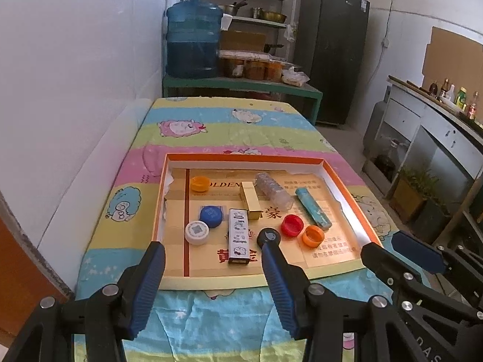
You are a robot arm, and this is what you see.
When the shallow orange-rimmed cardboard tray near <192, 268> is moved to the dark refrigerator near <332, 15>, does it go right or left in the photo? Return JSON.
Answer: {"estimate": "right"}
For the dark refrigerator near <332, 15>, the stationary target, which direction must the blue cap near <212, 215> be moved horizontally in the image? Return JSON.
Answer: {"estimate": "right"}
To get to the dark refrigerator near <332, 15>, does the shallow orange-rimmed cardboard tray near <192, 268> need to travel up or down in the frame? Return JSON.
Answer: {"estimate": "up"}
